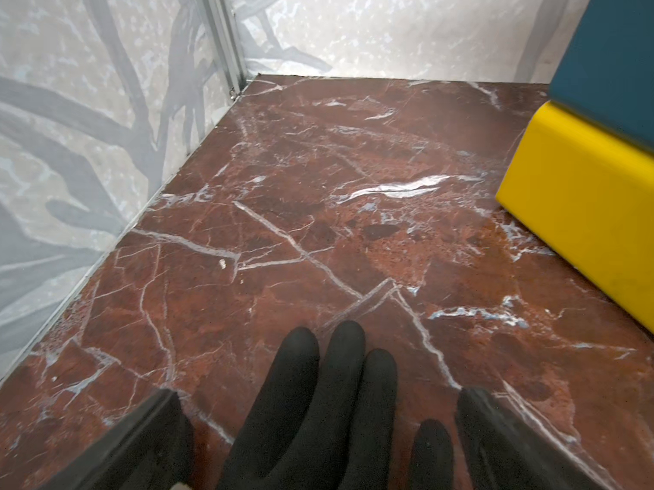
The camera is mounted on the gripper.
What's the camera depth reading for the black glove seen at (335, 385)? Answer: About 14.3 centimeters.
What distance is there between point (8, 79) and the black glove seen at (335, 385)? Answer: About 30.8 centimeters.
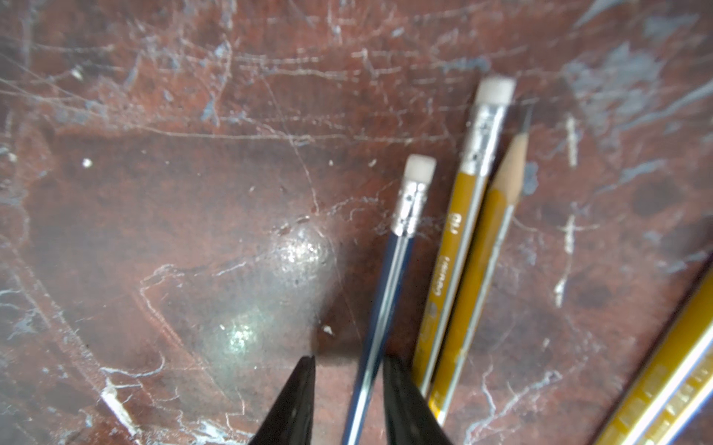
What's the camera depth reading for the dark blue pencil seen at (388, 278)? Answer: About 7.8 centimeters.
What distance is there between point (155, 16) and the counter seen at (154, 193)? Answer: About 4.7 centimeters.
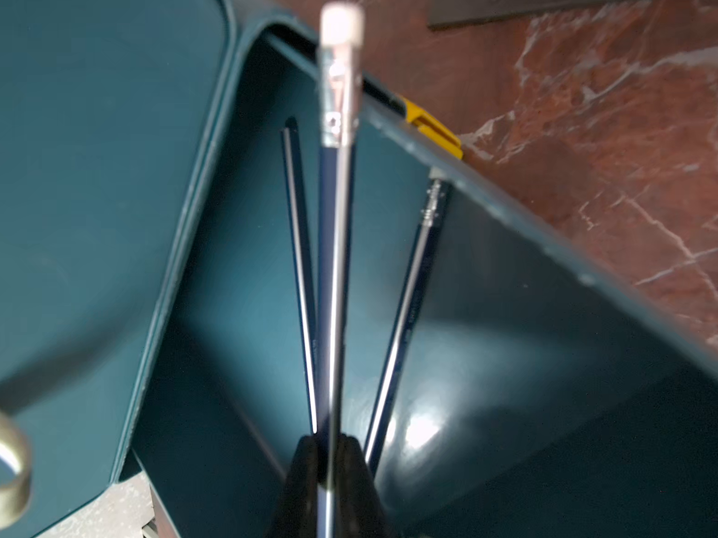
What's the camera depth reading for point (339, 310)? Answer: About 7.5 centimeters.
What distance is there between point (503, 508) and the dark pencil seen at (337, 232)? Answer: About 11.4 centimeters.
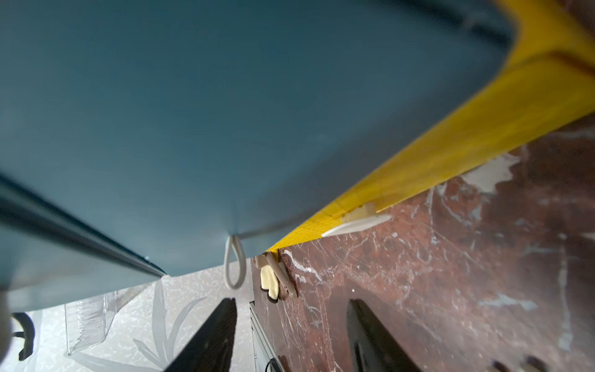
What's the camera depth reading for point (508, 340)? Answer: About 9.9 centimeters.
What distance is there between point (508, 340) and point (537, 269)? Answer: About 3.7 centimeters.
